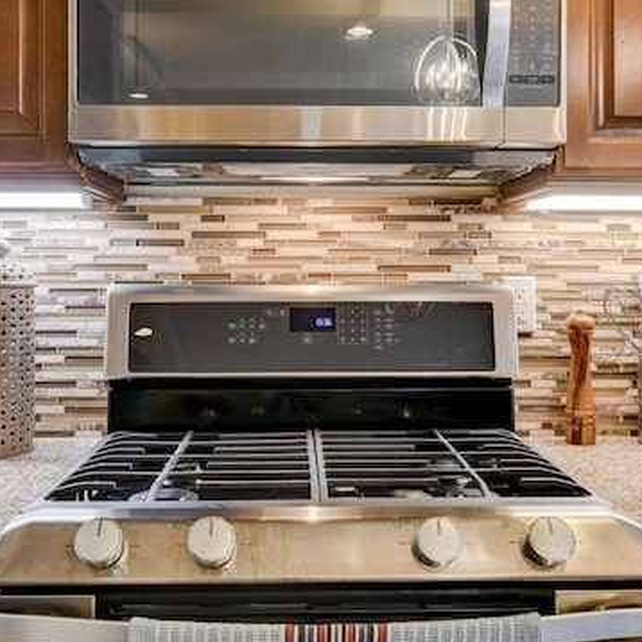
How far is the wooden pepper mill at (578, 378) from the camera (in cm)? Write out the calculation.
Edges: (580, 312), (579, 445)
Actual span ≈ 25.8 cm
Apparent span = √((580 - 579)² + (445 - 312)²) = 133 px
Focal length ≈ 790 px
Distance = focal length · actual span / apparent span = 790 · 25.8 / 133 = 153.2 cm
